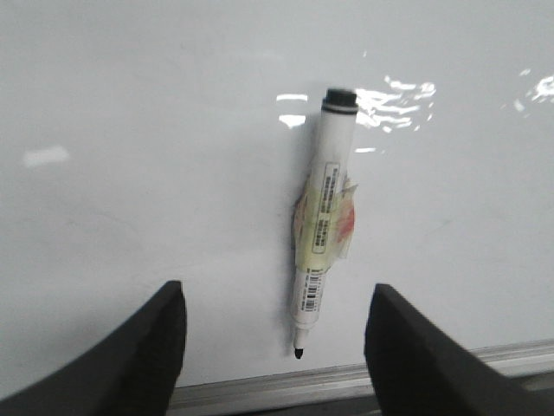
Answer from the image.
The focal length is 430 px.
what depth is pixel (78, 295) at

22.3 cm

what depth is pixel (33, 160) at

20.3 cm

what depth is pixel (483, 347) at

25.0 cm

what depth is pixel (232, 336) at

23.6 cm

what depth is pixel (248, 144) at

20.6 cm

